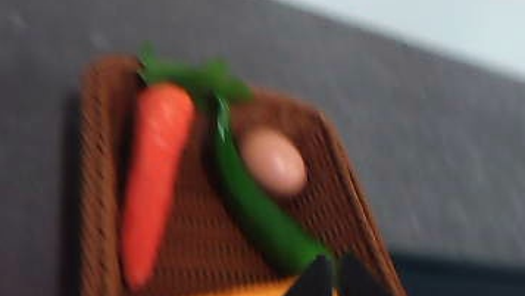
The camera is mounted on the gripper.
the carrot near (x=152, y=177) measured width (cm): 3
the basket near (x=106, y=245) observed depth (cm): 34
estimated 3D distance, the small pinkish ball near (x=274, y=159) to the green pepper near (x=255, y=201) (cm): 4
